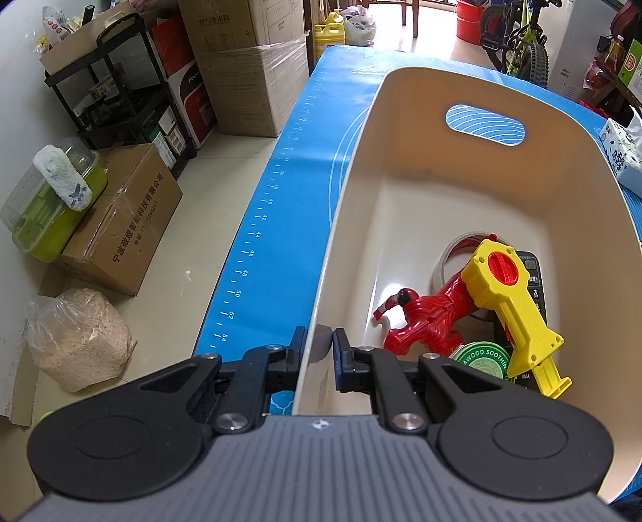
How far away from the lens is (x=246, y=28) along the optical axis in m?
0.63

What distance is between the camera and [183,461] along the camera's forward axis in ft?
0.14

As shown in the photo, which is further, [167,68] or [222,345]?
[167,68]

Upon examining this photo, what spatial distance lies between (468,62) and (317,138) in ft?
5.59

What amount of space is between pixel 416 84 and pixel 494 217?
149mm

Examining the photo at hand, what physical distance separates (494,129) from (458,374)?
38.9 cm

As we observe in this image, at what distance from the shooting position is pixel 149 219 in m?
0.76

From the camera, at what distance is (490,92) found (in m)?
0.20

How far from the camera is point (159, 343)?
0.68m

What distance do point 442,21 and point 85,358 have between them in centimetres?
297.2

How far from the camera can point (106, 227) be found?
59.7cm

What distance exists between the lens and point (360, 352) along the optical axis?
0.10 m

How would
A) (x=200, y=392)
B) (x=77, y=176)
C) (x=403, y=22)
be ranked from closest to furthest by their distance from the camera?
1. (x=200, y=392)
2. (x=77, y=176)
3. (x=403, y=22)

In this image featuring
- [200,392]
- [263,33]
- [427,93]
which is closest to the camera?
[200,392]

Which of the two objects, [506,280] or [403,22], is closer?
[506,280]

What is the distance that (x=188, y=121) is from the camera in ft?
2.93

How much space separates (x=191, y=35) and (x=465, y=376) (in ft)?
3.38

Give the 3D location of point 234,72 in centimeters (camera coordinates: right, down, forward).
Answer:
(-27.8, -60.4, 77.9)

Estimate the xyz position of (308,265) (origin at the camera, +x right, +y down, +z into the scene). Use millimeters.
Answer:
(-11, 2, 254)

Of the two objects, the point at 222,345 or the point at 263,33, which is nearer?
the point at 222,345

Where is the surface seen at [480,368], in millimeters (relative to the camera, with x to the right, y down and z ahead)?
(98, 65, 160)

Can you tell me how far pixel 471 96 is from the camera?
0.21 meters

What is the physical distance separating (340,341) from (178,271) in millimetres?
771
